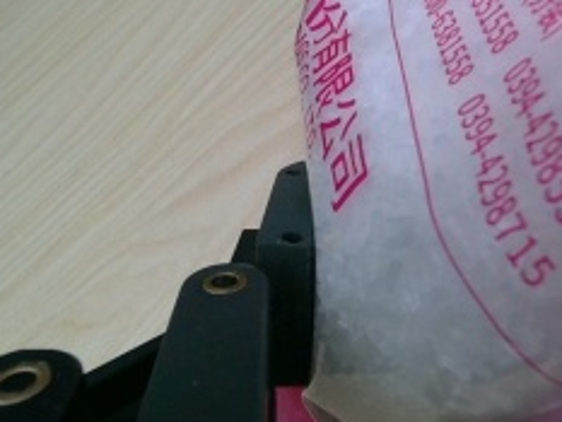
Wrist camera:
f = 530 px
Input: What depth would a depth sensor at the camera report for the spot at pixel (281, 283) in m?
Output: approximately 0.08 metres
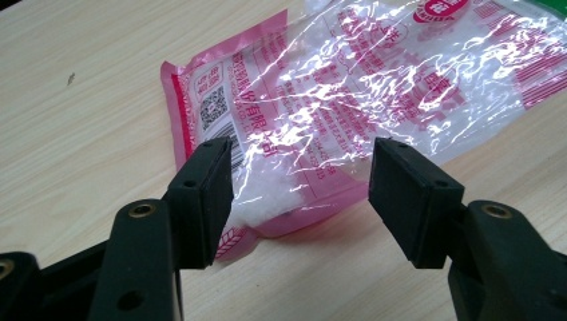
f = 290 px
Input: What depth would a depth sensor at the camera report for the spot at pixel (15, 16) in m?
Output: approximately 0.35 metres
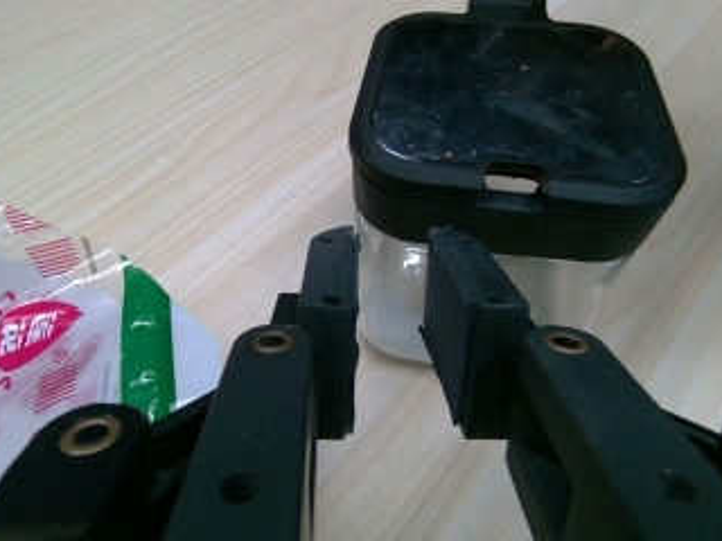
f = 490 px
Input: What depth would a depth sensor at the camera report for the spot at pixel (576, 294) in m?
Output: approximately 0.13 metres
